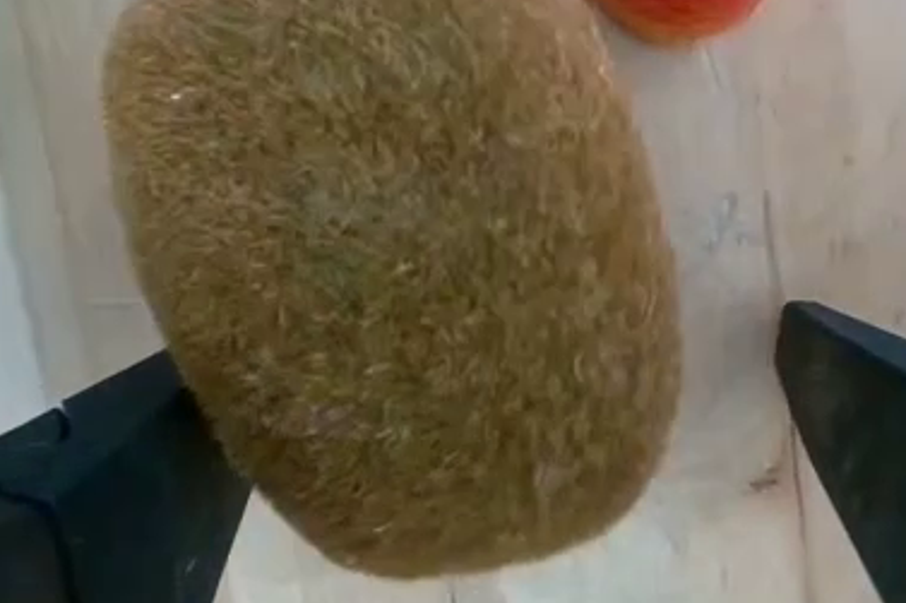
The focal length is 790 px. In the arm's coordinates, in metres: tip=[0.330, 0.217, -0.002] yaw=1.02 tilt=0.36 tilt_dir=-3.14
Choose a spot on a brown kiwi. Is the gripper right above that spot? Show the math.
Brown kiwi: pixel (395, 219)
Going straight down, the gripper lands at: (550, 351)
Error right in the image ≈ -0.009 m
Error up in the image ≈ 0.020 m
Image right, in the arm's axes = (cos(yaw), sin(yaw)) = (cos(1.02), sin(1.02)) = (0.523, 0.852)
Image up, in the arm's axes = (-sin(yaw), cos(yaw)) = (-0.852, 0.523)
Move = error right × image right + error up × image up = -0.009 × (0.523, 0.852) + 0.020 × (-0.852, 0.523) = (-0.022, 0.003) m
New position = tip + move = (0.330, 0.217) + (-0.022, 0.003) = (0.308, 0.220) m
Length of the move = √((-0.022)² + 0.003²) = 0.022 m
Lined up (within 0.02 m)? 0.022 ≥ 0.02, so no
